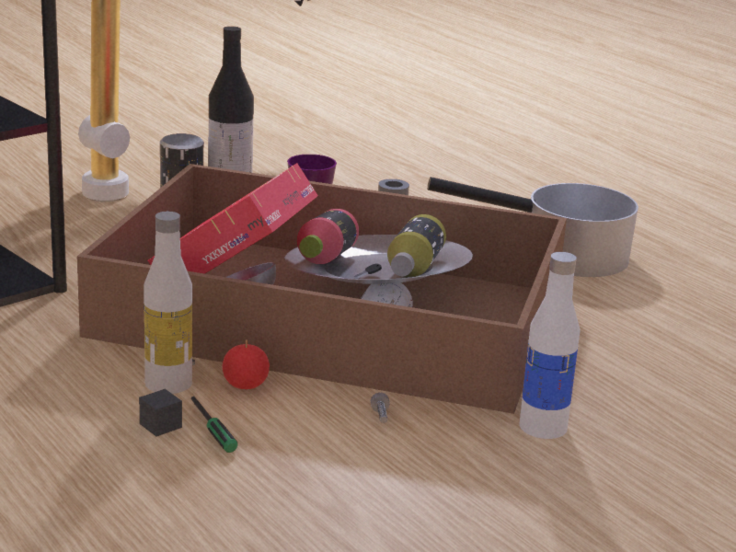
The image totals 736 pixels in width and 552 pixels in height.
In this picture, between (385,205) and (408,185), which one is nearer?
(385,205)

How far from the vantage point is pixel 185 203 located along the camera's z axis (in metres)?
2.175

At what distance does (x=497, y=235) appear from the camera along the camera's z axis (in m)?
2.093

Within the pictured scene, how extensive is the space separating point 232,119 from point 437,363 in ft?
2.366

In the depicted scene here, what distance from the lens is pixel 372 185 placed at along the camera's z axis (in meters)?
2.496

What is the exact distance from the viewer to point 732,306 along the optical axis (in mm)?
2094

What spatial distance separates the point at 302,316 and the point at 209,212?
1.578 ft

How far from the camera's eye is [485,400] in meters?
1.761

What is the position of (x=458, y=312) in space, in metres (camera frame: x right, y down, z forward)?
(0.132, 0.053, 2.018)

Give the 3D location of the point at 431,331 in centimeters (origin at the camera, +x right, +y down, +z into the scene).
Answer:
(8.0, 7.0, 174.3)

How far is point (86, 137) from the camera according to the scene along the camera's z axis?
7.635 ft

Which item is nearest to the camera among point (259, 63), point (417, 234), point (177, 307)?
point (177, 307)

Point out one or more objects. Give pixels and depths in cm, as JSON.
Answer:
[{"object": "bottle", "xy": [231, 110], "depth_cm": 228.6}]

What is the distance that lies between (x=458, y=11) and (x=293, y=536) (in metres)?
2.533

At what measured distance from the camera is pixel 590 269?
2162 mm

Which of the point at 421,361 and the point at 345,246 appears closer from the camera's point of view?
the point at 421,361

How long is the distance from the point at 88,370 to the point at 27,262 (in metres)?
0.340

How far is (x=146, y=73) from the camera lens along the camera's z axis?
3.078 metres
